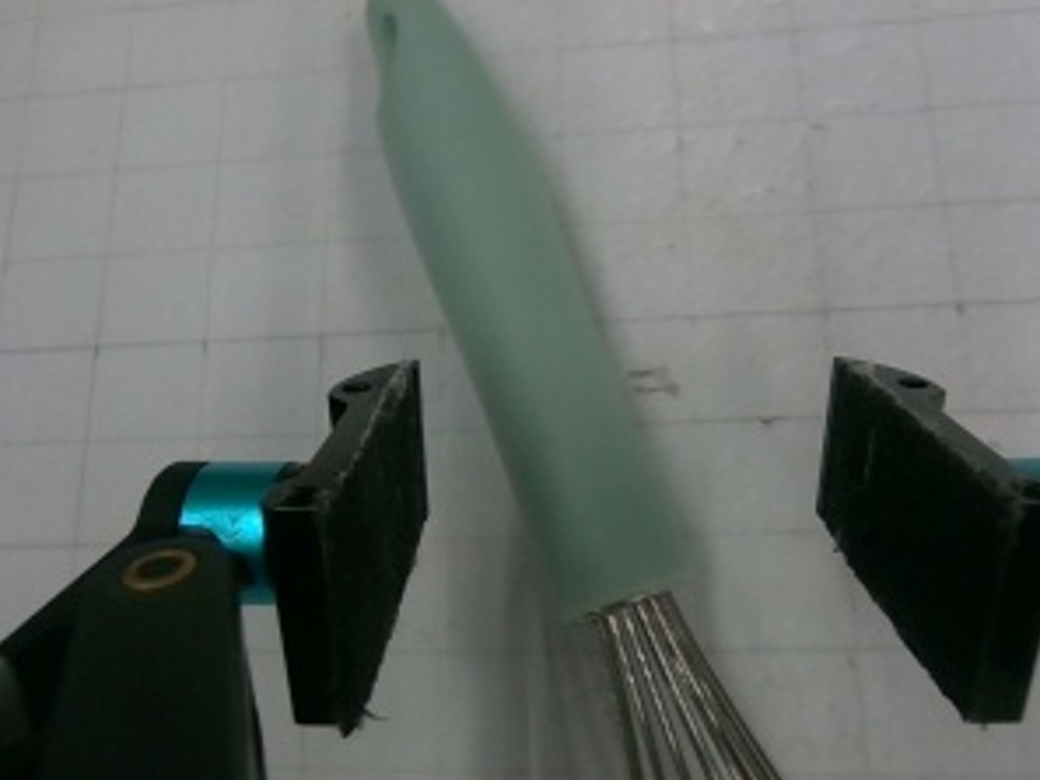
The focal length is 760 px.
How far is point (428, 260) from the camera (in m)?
0.132
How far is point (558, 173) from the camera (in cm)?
15.0
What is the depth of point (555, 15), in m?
0.157
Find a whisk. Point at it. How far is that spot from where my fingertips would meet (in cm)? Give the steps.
Where the fingertips would meet: at (606, 431), depth ≈ 11.2 cm
Whisk: at (467, 173), depth ≈ 13.0 cm
Forward = object depth − fingertip depth = 13.0 − 11.2 = 1.8 cm
Right of the fingertips ≈ -2.2 cm
Down from the fingertips ≈ -4.3 cm
Total distance = √(forward² + right² + down²) = √(1.8² + (-2.2)² + (-4.3)²) = 5.2 cm
